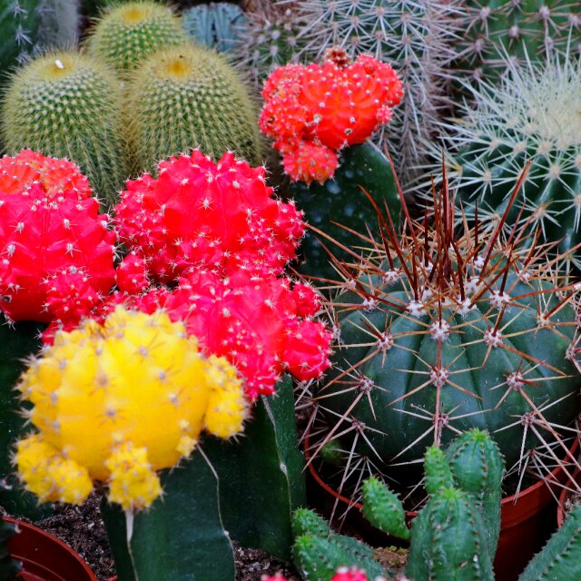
What's the grasp width for the cactus @ (x=451, y=346) in inches? Just the number.
3.3
Looking at the yellow grafted cactus @ (x=123, y=408), how wide is it in inches? Just the number.
2.1
Of the two, the cactus @ (x=451, y=346) and the yellow grafted cactus @ (x=123, y=408), which one is farther back?
cactus
